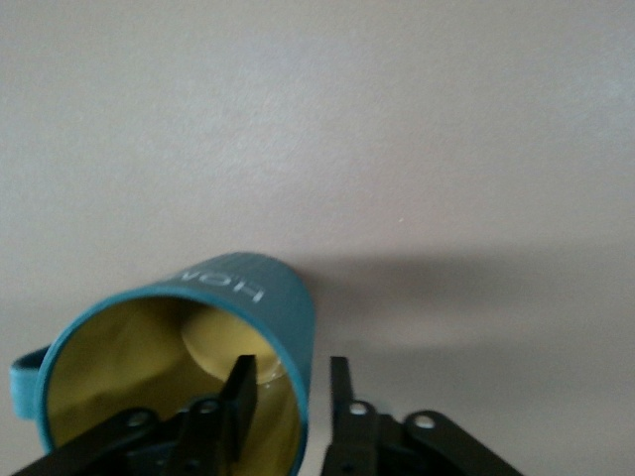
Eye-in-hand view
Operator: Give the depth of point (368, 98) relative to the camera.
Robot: Approx. 19.6cm
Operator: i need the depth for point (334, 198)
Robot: Approx. 20.2cm
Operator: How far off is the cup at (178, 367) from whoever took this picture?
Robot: Approx. 19.5cm
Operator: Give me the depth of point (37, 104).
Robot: Approx. 20.4cm
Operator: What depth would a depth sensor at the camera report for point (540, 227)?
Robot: Approx. 19.9cm
